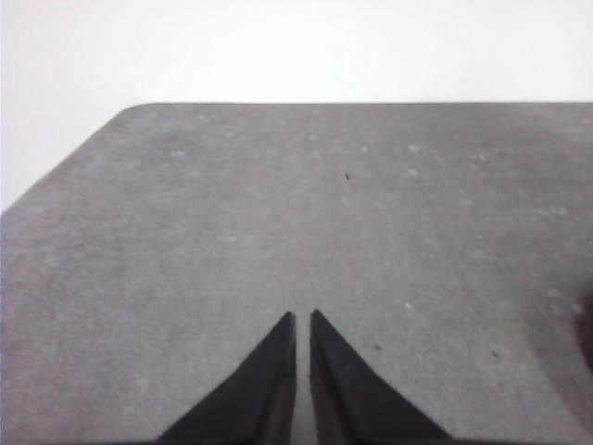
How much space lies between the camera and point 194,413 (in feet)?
0.245

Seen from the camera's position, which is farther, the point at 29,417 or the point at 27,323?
the point at 27,323

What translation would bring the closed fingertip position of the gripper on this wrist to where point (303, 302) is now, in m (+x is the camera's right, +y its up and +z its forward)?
(-0.001, -0.028, 0.181)

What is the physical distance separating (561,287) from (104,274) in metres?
0.350

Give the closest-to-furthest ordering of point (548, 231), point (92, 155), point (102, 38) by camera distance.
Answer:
point (548, 231) < point (92, 155) < point (102, 38)

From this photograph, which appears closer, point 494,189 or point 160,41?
point 494,189

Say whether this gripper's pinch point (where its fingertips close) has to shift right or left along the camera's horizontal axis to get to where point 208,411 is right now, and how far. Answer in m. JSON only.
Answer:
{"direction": "left", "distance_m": 0.018}

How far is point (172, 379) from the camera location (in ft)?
0.822

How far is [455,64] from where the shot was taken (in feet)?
2.226

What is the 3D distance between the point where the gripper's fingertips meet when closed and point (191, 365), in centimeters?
16.3

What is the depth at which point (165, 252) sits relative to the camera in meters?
0.357

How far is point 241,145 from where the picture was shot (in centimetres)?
56.0

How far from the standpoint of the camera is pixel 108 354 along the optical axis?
0.873 ft

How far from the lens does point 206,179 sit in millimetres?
474

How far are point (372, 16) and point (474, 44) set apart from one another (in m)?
0.169

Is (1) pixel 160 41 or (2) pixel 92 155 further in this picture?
(1) pixel 160 41

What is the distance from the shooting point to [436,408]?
234 mm

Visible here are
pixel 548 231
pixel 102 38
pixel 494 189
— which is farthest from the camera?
pixel 102 38

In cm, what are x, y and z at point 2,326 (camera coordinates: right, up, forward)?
(-20.4, -7.1, 28.6)

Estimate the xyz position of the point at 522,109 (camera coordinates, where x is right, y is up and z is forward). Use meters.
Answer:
(0.349, 0.181, 0.676)

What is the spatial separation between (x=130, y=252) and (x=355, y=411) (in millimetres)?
324

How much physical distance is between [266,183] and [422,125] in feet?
0.930

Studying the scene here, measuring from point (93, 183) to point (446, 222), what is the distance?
1.230 feet

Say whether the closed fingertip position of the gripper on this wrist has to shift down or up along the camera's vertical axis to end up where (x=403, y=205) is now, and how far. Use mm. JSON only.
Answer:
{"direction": "up", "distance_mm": 47}

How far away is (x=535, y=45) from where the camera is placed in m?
0.665

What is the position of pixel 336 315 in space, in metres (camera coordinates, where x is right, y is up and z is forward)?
(0.023, -0.065, 0.294)

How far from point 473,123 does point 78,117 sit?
25.03 inches
